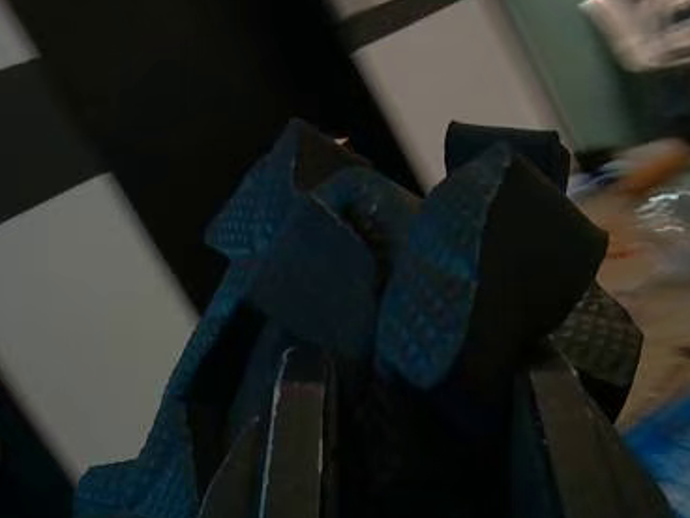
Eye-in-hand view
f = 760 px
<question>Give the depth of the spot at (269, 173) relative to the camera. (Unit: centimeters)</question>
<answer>13.7 cm</answer>
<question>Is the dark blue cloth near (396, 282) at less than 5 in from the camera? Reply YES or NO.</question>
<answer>YES</answer>
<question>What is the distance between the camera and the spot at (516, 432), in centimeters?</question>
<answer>8.3 cm</answer>
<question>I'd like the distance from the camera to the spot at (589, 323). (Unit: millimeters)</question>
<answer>111 mm</answer>
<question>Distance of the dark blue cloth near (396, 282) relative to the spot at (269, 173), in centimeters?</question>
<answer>5.5 cm</answer>
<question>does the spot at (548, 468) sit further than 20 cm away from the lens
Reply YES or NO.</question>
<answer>NO</answer>
